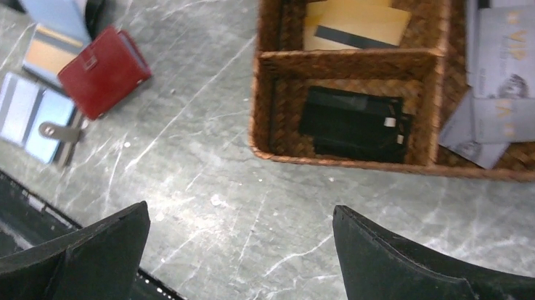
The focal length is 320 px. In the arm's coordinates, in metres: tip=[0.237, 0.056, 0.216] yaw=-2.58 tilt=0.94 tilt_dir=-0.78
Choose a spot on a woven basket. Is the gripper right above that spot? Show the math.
Woven basket: pixel (415, 72)
Where the gripper would land: (304, 196)
Offset right in the image ≈ 0.110 m
Offset up in the image ≈ 0.119 m
Image right, in the arm's axes = (cos(yaw), sin(yaw)) = (cos(-2.58), sin(-2.58)) = (-0.846, -0.533)
Image up, in the arm's axes = (-sin(yaw), cos(yaw)) = (0.533, -0.846)
Move = offset right * image right + offset up * image up = 0.110 * (-0.846, -0.533) + 0.119 * (0.533, -0.846) = (-0.030, -0.159) m
Target = tip + move = (0.237, 0.056) + (-0.030, -0.159) = (0.207, -0.103) m
Length of the move = sqrt((-0.030)^2 + (-0.159)^2) = 0.162 m
Lined up (within 0.02 m)? 0.162 >= 0.02, so no
